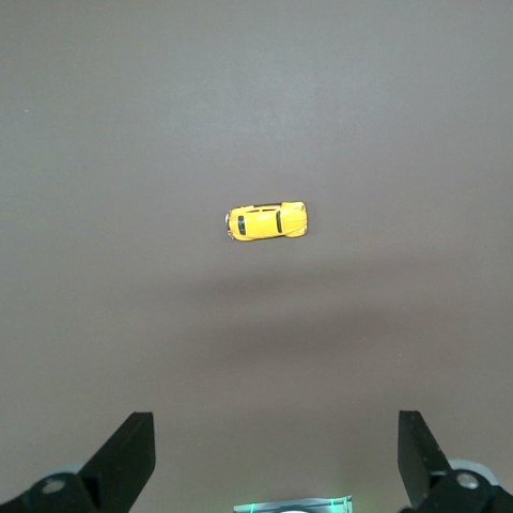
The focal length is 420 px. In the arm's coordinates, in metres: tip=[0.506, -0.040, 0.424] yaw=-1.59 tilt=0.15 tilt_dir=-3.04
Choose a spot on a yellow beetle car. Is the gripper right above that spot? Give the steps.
Yellow beetle car: at (275, 219)
Where the gripper would land: (289, 234)
Offset right in the image ≈ -0.018 m
Offset up in the image ≈ 0.022 m
Image right, in the arm's axes = (cos(yaw), sin(yaw)) = (cos(-1.59), sin(-1.59)) = (-0.019, -1.000)
Image up, in the arm's axes = (-sin(yaw), cos(yaw)) = (1.000, -0.019)
Move = offset right * image right + offset up * image up = -0.018 * (-0.019, -1.000) + 0.022 * (1.000, -0.019) = (0.022, 0.018) m
New position = tip + move = (0.506, -0.040) + (0.022, 0.018) = (0.528, -0.022) m
Distance to move = sqrt(0.022^2 + 0.018^2) = 0.028 m
Lined up (within 0.02 m)? 0.028 >= 0.02, so no
